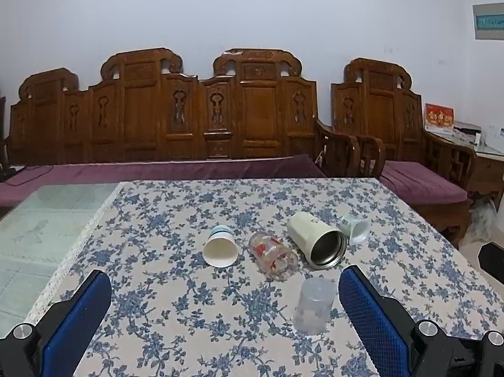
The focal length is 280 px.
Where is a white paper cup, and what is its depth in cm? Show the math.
Pixel: (220, 252)
Edge pixels: (207, 240), (238, 254)
Span in pixels = √((238 - 207)² + (254 - 240)²) = 34 px
True span ≈ 7.0 cm
Distance from the camera = focal length × true span / span in pixels = 280 × 7.0 / 34 = 57.6 cm
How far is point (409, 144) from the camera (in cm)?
159.7
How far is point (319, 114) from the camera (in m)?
1.671
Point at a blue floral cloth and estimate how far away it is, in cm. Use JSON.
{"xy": [197, 349], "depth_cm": 37.9}
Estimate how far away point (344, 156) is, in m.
1.190
